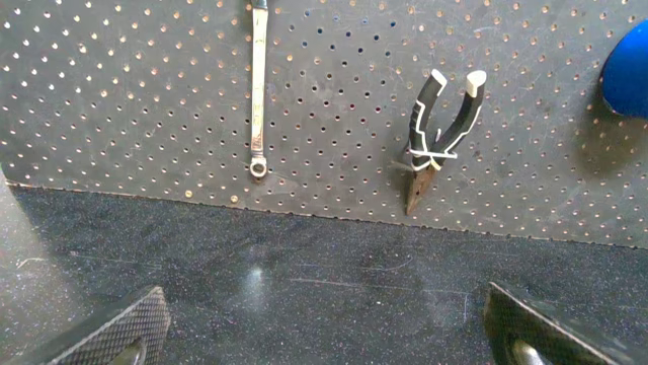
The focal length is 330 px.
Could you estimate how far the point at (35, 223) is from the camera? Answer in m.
0.331m
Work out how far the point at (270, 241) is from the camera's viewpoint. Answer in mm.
343mm
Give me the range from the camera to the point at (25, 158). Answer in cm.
36.6cm
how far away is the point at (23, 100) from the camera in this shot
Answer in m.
0.337m
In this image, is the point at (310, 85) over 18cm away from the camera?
Yes
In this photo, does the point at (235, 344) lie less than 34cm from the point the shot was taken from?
Yes
